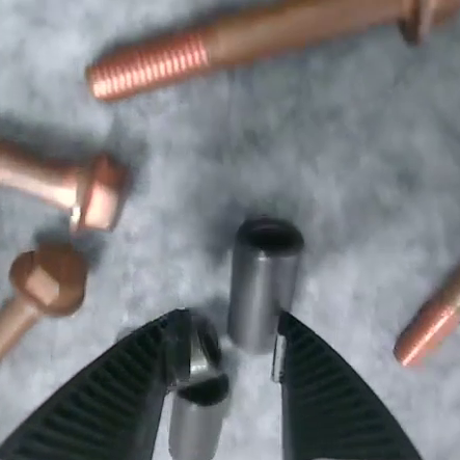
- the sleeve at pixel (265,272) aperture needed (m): 0.018
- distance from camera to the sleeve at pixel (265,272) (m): 0.124
